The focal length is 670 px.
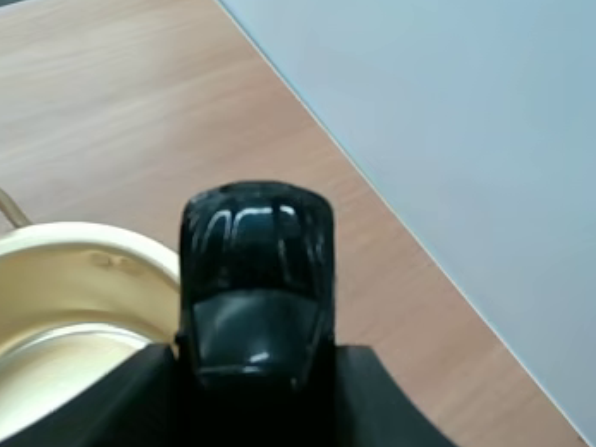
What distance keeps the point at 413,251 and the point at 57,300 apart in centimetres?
20.6

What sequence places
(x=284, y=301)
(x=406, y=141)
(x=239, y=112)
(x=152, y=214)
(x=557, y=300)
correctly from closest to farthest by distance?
(x=284, y=301) < (x=557, y=300) < (x=406, y=141) < (x=152, y=214) < (x=239, y=112)

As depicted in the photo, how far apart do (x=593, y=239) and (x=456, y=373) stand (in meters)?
0.125

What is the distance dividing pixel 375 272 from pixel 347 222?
4.0 cm

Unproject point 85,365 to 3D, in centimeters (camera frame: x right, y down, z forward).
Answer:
(-11.1, 7.4, 35.8)

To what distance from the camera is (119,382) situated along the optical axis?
0.330ft

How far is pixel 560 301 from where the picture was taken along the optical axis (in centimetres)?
31.7

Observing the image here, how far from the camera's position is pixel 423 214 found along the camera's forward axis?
0.400 metres

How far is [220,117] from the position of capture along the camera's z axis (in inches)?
18.71

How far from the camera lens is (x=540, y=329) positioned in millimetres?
343

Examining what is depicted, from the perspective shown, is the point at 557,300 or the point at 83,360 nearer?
the point at 557,300

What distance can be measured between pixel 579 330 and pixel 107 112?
33.7cm

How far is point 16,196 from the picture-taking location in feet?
1.393

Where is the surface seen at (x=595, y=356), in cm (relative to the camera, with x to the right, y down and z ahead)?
(14.1, 6.3, 31.2)

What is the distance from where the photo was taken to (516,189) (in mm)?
309

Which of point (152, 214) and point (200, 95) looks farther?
point (200, 95)

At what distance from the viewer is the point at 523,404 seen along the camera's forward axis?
0.360 meters

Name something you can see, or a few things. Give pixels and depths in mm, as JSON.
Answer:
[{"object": "lil black car", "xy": [258, 270], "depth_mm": 113}]
